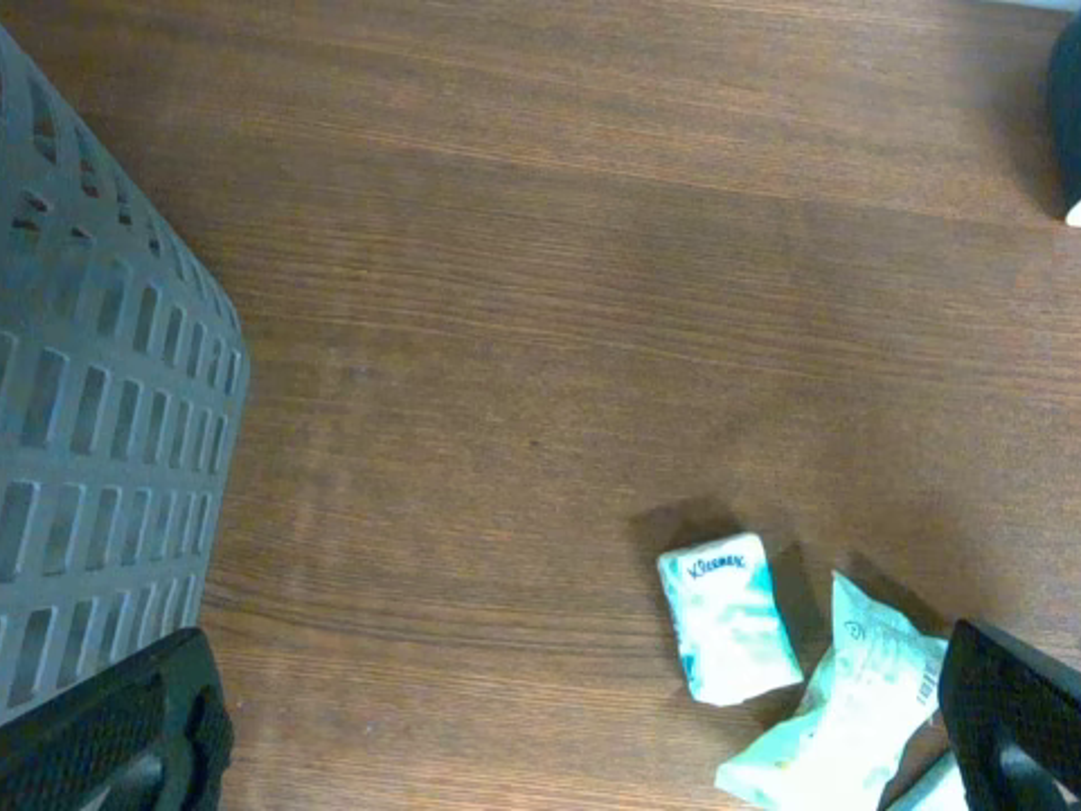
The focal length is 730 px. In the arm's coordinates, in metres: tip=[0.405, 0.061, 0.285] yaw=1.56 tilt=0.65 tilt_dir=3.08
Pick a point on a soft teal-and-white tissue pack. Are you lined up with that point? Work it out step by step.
Soft teal-and-white tissue pack: at (735, 652)
Where the gripper would land if lowered straight down: (560, 578)
Offset right in the picture ≈ 0.085 m
Offset up in the picture ≈ -0.032 m
Picture right, in the arm's axes = (cos(yaw), sin(yaw)) = (cos(1.56), sin(1.56)) = (0.011, 1.000)
Picture up, in the arm's axes = (-sin(yaw), cos(yaw)) = (-1.000, 0.011)
Move = offset right × picture right + offset up × picture up = 0.085 × (0.011, 1.000) + (-0.032) × (-1.000, 0.011) = (0.033, 0.085) m
Target = tip + move = (0.405, 0.061) + (0.033, 0.085) = (0.438, 0.146) m
Length of the move = √(0.033² + 0.085²) = 0.091 m
Lined up (within 0.02 m)? 0.091 ≥ 0.02, so no
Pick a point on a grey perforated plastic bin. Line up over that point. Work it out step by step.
Grey perforated plastic bin: at (55, 357)
Where the gripper would land if lowered straight down: (560, 578)
Offset right in the picture ≈ -0.152 m
Offset up in the picture ≈ 0.068 m
Picture right, in the arm's axes = (cos(yaw), sin(yaw)) = (cos(1.56), sin(1.56)) = (0.011, 1.000)
Picture up, in the arm's axes = (-sin(yaw), cos(yaw)) = (-1.000, 0.011)
Move = offset right × picture right + offset up × picture up = -0.152 × (0.011, 1.000) + 0.068 × (-1.000, 0.011) = (-0.070, -0.151) m
Target = tip + move = (0.405, 0.061) + (-0.070, -0.151) = (0.335, -0.090) m
Length of the move = √((-0.070)² + (-0.151)²) = 0.166 m
Already lined up (within 0.02 m)? 0.166 ≥ 0.02, so no
